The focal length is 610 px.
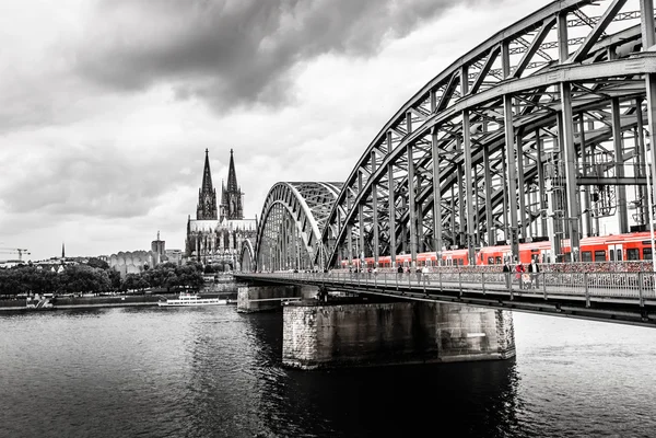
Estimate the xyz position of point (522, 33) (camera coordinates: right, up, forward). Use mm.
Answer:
(12225, 11674, 38312)

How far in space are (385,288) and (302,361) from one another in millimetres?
10664

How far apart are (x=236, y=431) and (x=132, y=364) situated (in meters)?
24.8

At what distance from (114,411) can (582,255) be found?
2854 cm

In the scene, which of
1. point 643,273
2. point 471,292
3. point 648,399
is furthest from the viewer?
point 648,399

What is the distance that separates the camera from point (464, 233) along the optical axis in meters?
47.4

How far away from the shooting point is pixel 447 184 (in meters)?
64.2

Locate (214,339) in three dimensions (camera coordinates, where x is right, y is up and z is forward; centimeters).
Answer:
(-1292, -1379, 6944)

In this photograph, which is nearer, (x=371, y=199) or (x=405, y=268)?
(x=405, y=268)

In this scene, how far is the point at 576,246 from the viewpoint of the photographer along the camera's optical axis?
98.4ft

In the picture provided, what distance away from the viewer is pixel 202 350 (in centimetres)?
6009

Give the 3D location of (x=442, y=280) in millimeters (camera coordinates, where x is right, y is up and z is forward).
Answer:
(5791, -3131, 30828)

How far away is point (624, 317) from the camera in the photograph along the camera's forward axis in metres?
19.2

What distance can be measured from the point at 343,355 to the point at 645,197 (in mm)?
23723

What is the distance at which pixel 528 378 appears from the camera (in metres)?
40.8

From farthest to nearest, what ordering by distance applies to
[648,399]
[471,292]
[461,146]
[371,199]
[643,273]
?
[371,199], [461,146], [648,399], [471,292], [643,273]

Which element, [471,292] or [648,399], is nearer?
[471,292]

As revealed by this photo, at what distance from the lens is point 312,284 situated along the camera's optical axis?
60844mm

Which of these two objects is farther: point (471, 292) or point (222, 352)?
point (222, 352)

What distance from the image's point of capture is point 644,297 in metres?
18.1

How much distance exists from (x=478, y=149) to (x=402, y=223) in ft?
48.1

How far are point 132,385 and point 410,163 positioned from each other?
2803 centimetres

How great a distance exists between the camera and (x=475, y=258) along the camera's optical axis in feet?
138
